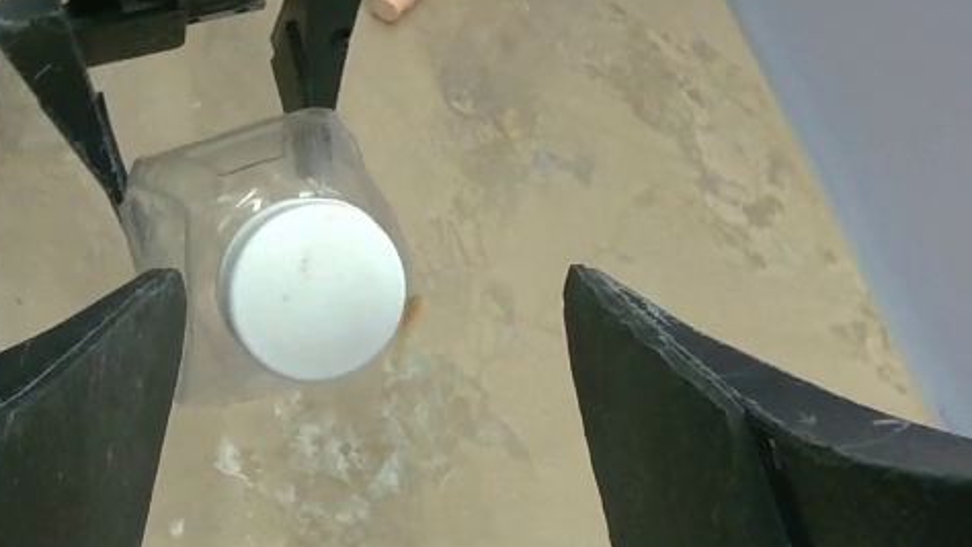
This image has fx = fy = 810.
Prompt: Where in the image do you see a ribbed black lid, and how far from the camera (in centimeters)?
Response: No ribbed black lid in this image.

